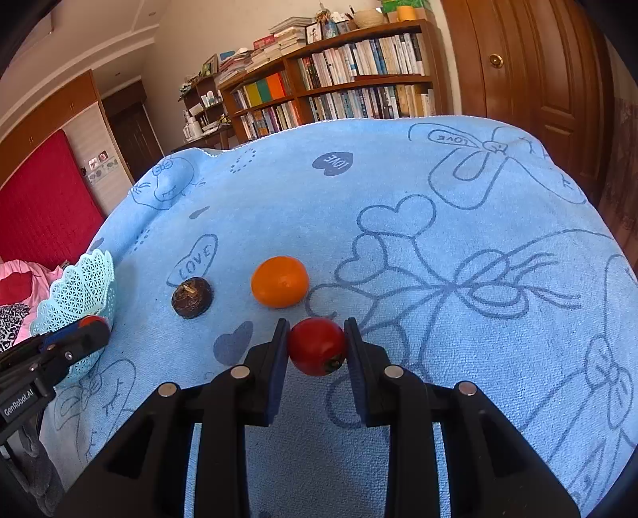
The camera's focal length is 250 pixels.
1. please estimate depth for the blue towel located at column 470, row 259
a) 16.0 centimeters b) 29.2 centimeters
a) 16.0 centimeters
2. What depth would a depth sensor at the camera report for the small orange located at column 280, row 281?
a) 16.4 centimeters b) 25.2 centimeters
a) 16.4 centimeters
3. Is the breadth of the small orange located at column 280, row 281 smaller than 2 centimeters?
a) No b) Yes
a) No
